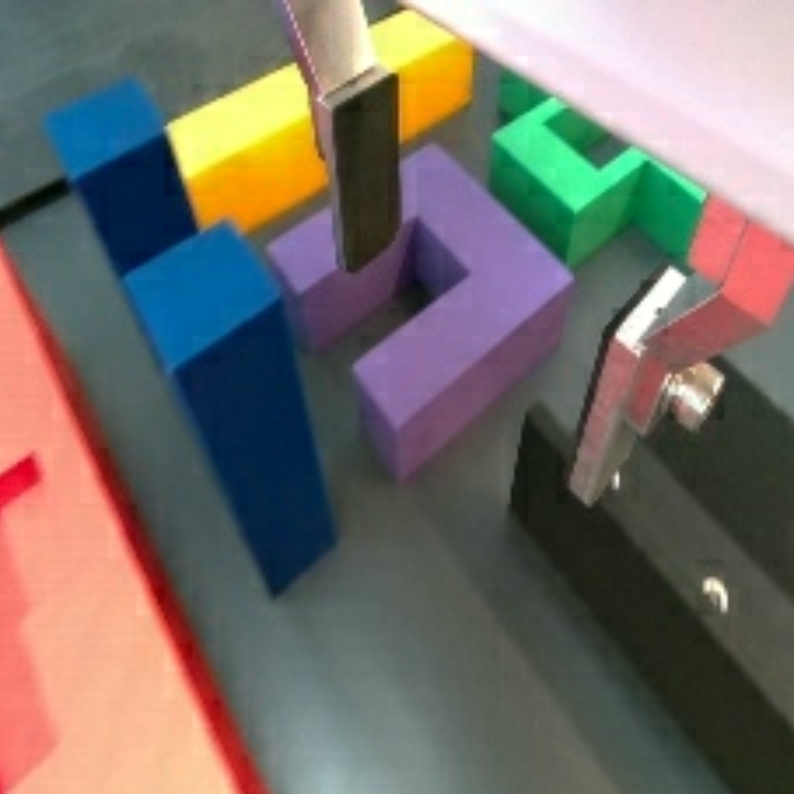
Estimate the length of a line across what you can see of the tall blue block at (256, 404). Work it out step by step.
True span ≈ 2.9 cm
Edges: (198, 433), (299, 384)
Apparent span = sqrt((299 - 198)^2 + (433 - 384)^2) = 112 px
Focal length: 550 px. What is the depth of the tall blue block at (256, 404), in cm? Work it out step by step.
Distance from the camera = focal length * true span / apparent span = 550 * 2.9 / 112 = 14.2 cm
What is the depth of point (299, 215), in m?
0.305
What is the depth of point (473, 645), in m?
0.202
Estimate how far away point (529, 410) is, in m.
0.186
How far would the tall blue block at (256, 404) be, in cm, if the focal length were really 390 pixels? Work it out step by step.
Distance from the camera = focal length * true span / apparent span = 390 * 2.9 / 112 = 10.1 cm
